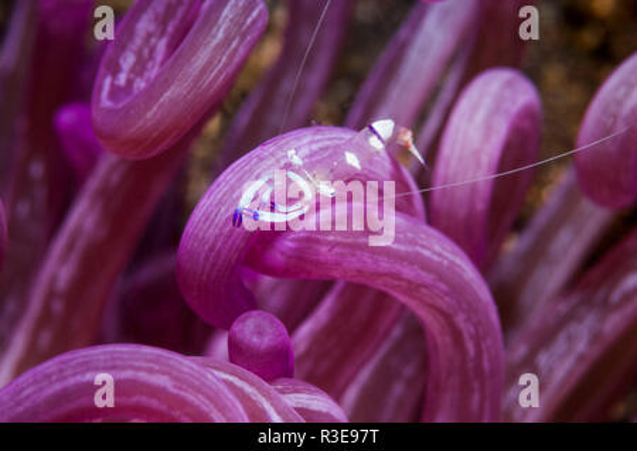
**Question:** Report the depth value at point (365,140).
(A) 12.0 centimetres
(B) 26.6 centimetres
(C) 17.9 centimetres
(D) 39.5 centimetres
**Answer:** A

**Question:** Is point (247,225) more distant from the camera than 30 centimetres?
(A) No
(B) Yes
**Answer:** A

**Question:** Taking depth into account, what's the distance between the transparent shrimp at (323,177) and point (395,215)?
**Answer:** 1.0 centimetres

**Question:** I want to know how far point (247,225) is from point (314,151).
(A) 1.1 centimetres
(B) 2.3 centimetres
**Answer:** A

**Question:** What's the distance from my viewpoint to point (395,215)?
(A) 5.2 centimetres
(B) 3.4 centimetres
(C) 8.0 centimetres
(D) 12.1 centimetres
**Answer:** D

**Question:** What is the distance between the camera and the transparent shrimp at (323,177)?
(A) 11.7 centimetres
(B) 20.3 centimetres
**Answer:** A

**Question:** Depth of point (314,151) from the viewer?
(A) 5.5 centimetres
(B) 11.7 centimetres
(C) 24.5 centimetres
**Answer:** B

